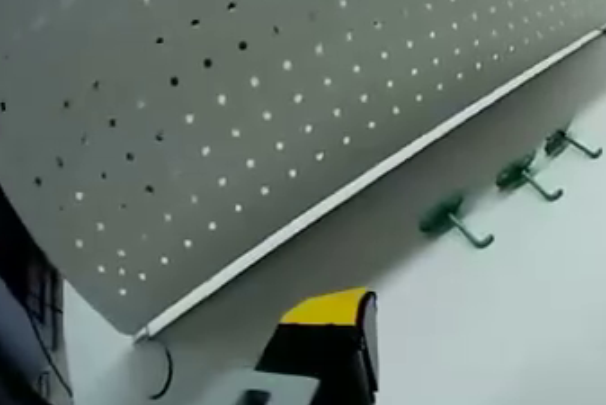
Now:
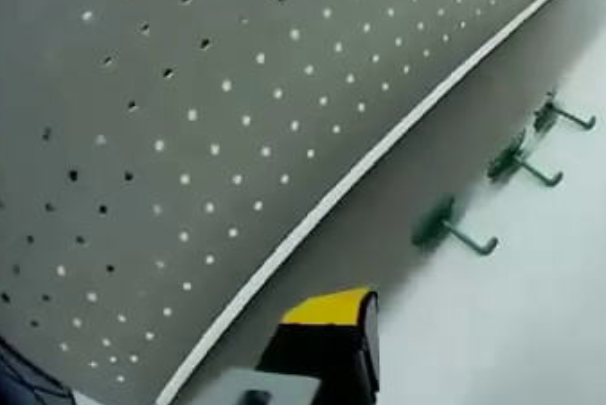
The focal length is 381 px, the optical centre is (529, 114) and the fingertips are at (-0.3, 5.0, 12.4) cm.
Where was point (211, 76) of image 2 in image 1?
[243, 72]
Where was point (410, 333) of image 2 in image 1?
[410, 309]
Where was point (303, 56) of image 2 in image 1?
[324, 70]
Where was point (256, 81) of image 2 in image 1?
[280, 84]
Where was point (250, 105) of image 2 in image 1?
[272, 103]
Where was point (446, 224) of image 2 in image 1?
[451, 218]
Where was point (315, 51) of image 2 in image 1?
[336, 67]
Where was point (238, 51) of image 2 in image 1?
[268, 55]
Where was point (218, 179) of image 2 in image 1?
[233, 159]
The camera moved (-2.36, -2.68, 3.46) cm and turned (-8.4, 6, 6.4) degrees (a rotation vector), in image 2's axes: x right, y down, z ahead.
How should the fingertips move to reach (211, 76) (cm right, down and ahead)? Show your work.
Match in image 1: (243, 72)
Lens distortion: too large to triangulate
Depth by eye ~ 14.5 cm
Right of the camera ~ -16.5 cm
Down from the camera ~ -2.0 cm
From the fingertips = (right, down, depth) - fingertips = (-16.5, -2.0, 14.5) - (-0.3, 5.0, 12.4) = (-16.2, -7.0, 2.1) cm
Would closing now pinch that exact spot? no
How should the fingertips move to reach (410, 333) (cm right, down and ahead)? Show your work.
Match in image 1: (410, 309)
Lens distortion: too large to triangulate
Depth by eye ~ 18.6 cm
Right of the camera ~ -6.9 cm
Down from the camera ~ 12.6 cm
From the fingertips = (right, down, depth) - fingertips = (-6.9, 12.6, 18.6) - (-0.3, 5.0, 12.4) = (-6.6, 7.6, 6.2) cm
Would closing now pinch that exact spot? no
